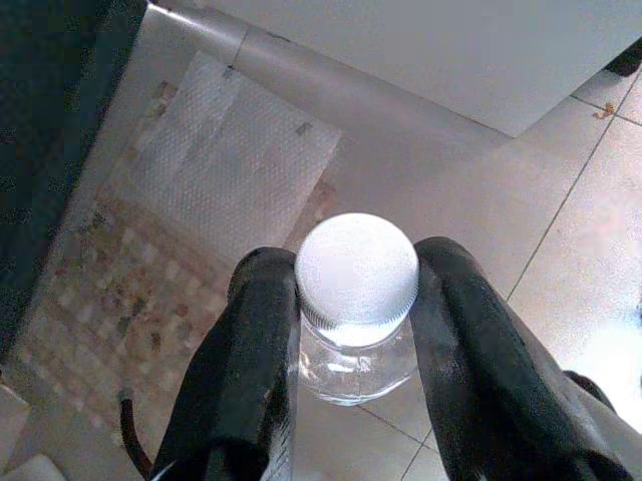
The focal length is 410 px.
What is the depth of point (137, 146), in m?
0.763
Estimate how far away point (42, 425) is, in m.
0.828
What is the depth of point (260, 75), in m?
0.706
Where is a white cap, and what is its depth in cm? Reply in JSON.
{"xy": [357, 263], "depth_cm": 9.0}
